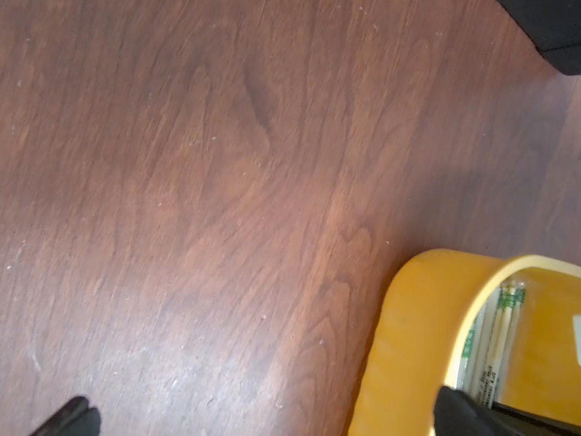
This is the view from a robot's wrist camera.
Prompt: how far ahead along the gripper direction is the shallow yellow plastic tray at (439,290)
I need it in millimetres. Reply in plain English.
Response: The remaining forward travel before the fingers are even with the shallow yellow plastic tray at (439,290) is 94 mm.

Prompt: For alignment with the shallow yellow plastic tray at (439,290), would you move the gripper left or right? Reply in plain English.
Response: Relative to my fingers, the shallow yellow plastic tray at (439,290) is on my right.

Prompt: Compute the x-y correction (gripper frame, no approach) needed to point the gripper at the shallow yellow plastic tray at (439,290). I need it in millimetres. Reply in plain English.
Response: Aligning the claw with the shallow yellow plastic tray at (439,290) in the gripper frame takes 94 mm to the right and 46 mm down.

